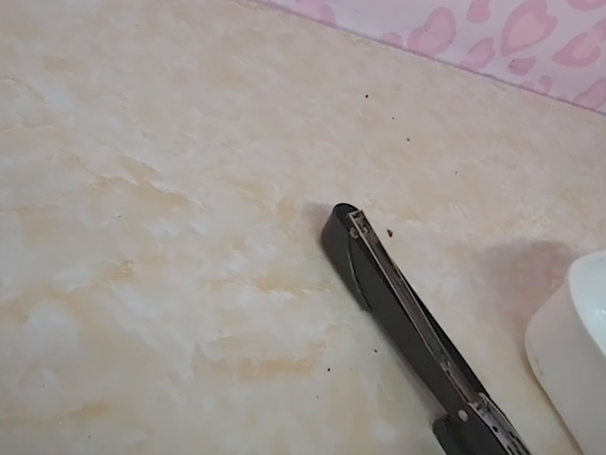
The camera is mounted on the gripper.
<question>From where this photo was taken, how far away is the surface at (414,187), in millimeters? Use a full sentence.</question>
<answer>The z-distance from the camera to the surface at (414,187) is 483 mm.</answer>
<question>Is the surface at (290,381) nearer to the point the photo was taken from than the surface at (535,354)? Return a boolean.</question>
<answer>True</answer>
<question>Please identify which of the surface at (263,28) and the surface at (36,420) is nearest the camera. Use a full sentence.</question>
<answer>Looking at the surface at (263,28) and the surface at (36,420), the camera sits closer to the surface at (36,420).</answer>
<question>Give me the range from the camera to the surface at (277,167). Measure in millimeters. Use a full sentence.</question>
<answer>Measured from the camera, the surface at (277,167) is 423 mm away.</answer>
